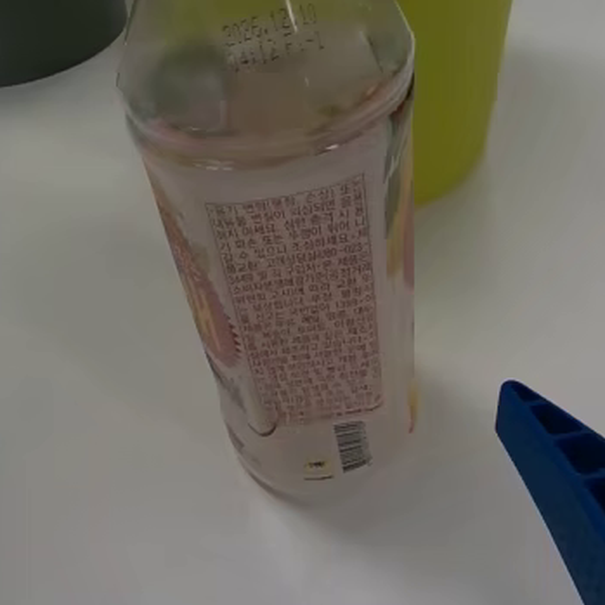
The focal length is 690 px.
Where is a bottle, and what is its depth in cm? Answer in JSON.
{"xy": [269, 101], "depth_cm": 12.7}
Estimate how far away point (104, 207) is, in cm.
36.2
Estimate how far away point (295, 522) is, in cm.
21.8
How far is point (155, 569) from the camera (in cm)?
21.2
